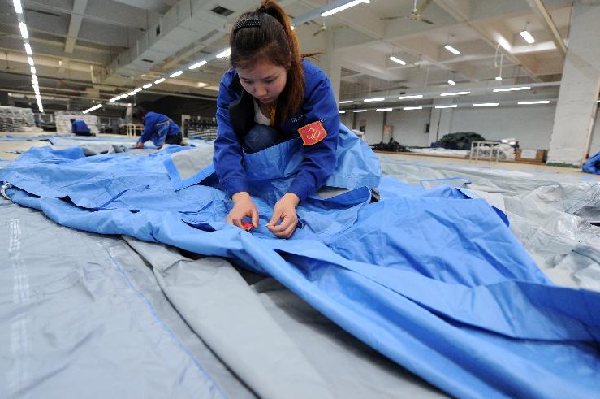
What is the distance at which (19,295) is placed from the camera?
49 centimetres

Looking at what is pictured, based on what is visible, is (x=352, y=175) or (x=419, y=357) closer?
(x=419, y=357)

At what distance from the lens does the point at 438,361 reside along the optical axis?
372 millimetres

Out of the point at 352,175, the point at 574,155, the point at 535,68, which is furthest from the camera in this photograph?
the point at 535,68

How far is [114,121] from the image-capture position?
14039 mm

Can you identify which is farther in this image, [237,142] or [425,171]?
[425,171]

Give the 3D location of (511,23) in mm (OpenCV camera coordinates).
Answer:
(4465, -3735, 6144)

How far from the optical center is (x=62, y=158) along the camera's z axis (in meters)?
1.95

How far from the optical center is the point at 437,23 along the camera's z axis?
5.39m

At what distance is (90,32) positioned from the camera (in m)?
7.34

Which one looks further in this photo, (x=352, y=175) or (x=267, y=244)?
(x=352, y=175)

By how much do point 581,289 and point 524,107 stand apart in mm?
14279

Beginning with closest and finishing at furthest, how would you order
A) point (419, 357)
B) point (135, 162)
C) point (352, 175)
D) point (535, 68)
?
point (419, 357) < point (352, 175) < point (135, 162) < point (535, 68)

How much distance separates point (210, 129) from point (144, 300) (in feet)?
30.2

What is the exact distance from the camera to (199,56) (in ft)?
30.5

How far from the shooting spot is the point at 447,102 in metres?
12.8

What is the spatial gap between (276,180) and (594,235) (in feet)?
3.10

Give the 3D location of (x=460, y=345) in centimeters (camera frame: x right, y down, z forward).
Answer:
(19, 18, 36)

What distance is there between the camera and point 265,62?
79cm

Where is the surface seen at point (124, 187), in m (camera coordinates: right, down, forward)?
(-0.65, -0.05, 1.10)

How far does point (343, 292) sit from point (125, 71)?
10.7 metres

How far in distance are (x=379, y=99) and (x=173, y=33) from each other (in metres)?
7.67

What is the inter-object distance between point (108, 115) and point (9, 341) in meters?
25.7
